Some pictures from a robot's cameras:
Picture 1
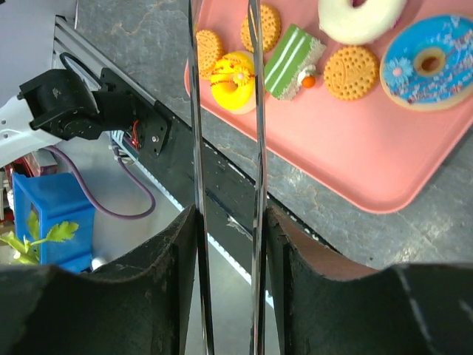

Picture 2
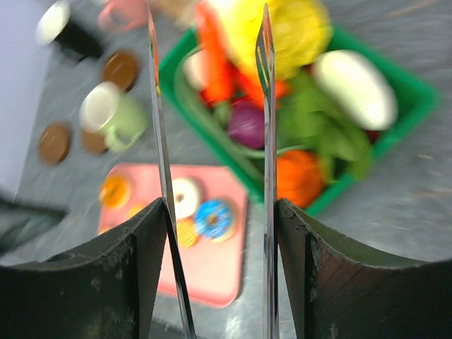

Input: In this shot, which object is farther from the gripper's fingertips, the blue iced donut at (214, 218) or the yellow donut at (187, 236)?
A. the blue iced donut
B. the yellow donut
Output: B
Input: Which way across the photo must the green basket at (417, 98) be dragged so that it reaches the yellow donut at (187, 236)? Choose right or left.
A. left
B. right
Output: A
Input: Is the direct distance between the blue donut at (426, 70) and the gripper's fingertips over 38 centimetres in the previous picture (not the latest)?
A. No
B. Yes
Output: A
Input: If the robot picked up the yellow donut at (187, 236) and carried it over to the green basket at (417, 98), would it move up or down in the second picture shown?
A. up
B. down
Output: A
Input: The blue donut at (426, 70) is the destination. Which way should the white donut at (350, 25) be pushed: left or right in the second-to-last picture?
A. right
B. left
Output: A
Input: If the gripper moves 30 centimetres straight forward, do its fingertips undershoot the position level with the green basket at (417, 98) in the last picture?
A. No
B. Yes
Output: A
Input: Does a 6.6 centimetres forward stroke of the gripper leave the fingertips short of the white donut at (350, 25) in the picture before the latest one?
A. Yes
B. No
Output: A
